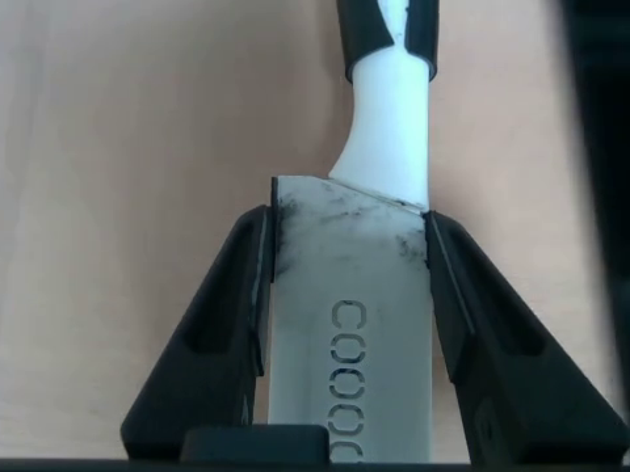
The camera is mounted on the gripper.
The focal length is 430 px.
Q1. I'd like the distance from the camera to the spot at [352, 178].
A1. 12.7 cm.

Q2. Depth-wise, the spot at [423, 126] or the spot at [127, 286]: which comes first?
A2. The spot at [423, 126].

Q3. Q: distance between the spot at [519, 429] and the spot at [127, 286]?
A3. 14.4 cm.

